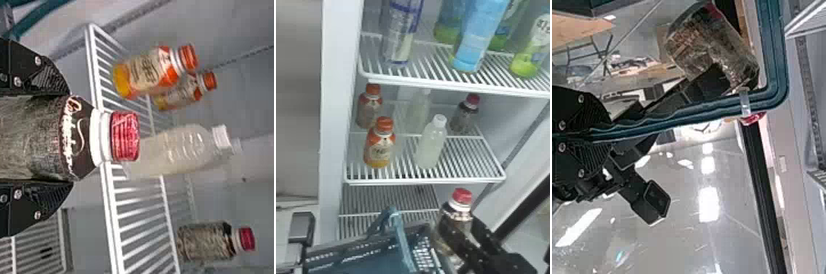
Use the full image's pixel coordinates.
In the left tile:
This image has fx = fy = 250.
- the red-capped bottle at <17, 137> depth: 17cm
- pixel <28, 213> vs pixel <117, 136> farther: pixel <117, 136>
- pixel <48, 262> vs pixel <131, 60> farther: pixel <48, 262>
- pixel <235, 162> range from camera: 57cm
- estimated depth of pixel <83, 219>: 79cm
- distance camera to pixel <227, 167>: 58cm
